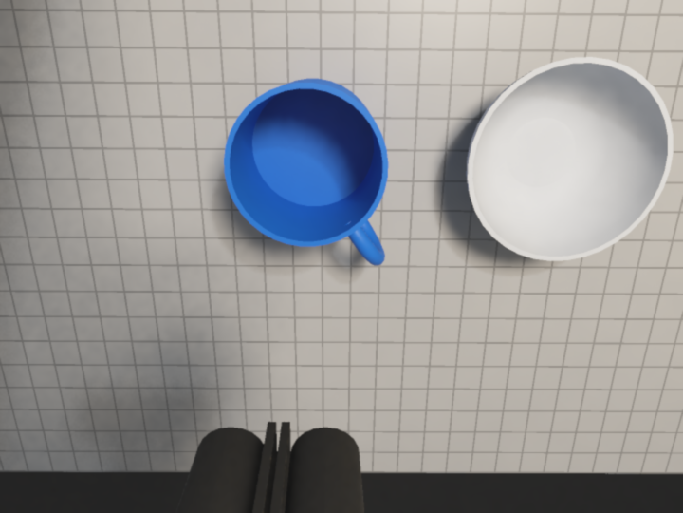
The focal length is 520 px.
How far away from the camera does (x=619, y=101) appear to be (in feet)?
1.068

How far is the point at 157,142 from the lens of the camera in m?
0.360

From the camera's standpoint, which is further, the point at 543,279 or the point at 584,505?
the point at 584,505

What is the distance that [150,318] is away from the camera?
0.407m

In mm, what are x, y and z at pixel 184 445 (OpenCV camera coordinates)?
(-136, 164, 450)

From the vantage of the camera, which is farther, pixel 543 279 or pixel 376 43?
pixel 543 279

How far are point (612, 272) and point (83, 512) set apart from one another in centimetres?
150.5

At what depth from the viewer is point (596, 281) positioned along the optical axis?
0.398m

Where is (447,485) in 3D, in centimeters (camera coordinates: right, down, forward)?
(27.9, 60.5, 136.7)

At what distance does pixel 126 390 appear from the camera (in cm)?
43.0

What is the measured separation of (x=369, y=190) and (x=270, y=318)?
144mm

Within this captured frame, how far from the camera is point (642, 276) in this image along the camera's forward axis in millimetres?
396

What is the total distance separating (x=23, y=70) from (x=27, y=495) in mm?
1420

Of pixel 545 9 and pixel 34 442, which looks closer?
pixel 545 9

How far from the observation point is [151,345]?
1.363ft

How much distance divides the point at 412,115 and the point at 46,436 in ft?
1.324

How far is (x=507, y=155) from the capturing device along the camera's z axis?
0.360m
